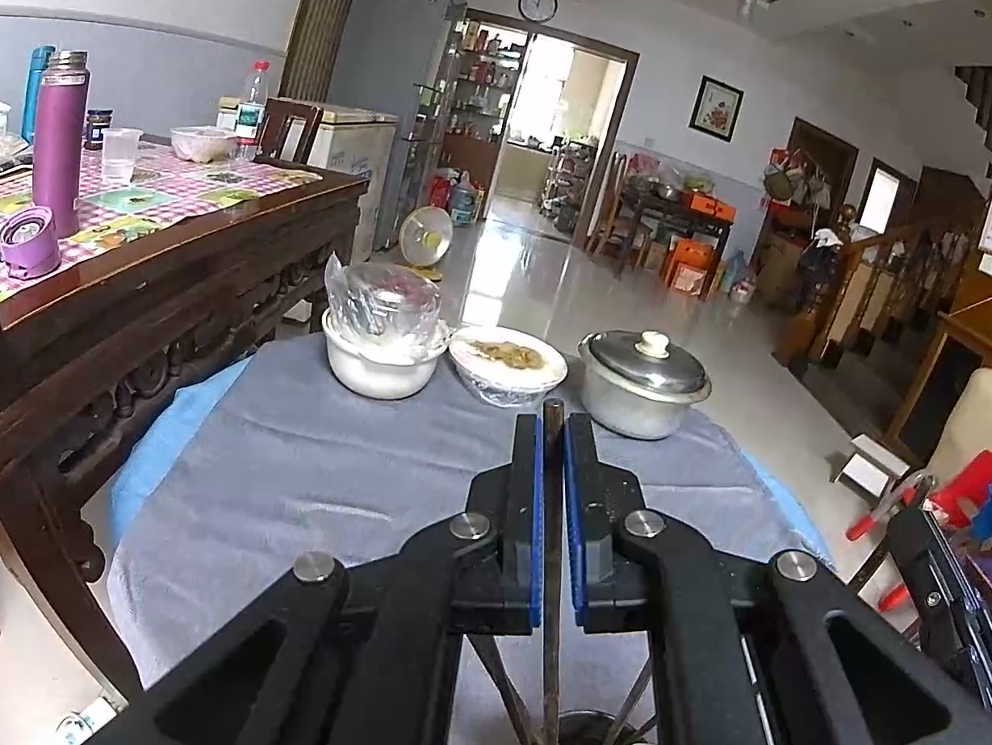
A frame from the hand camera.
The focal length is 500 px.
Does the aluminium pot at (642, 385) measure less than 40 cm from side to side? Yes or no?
Yes
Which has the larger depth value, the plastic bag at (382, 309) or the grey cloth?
The plastic bag
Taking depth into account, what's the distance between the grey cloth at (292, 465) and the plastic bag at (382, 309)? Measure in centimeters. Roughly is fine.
22 cm
